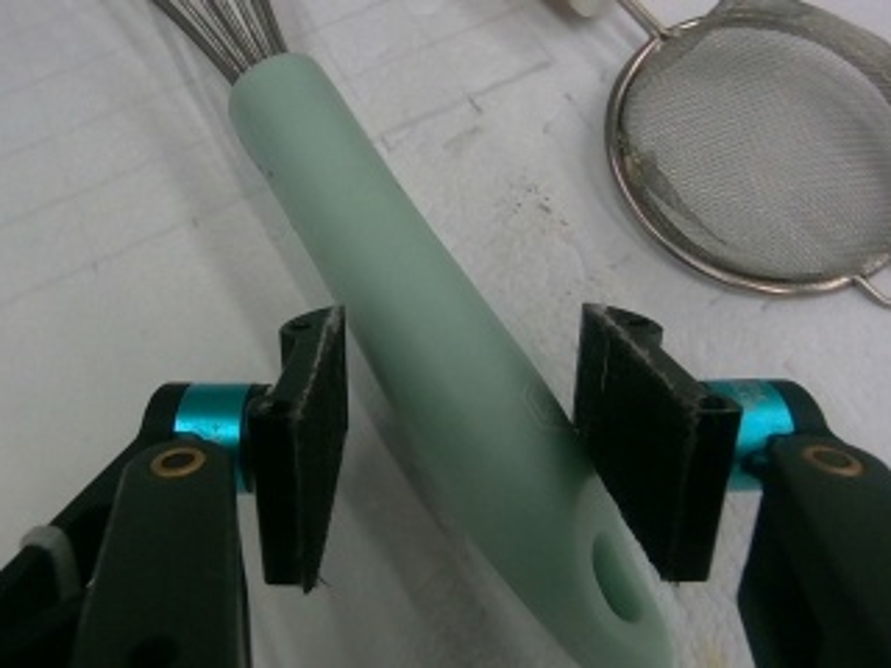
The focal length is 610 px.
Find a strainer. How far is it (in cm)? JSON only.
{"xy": [775, 146], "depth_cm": 13.7}
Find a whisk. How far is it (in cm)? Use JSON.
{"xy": [522, 494], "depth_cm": 8.1}
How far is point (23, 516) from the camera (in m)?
0.115
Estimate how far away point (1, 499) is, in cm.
11.6
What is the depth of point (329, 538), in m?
0.111
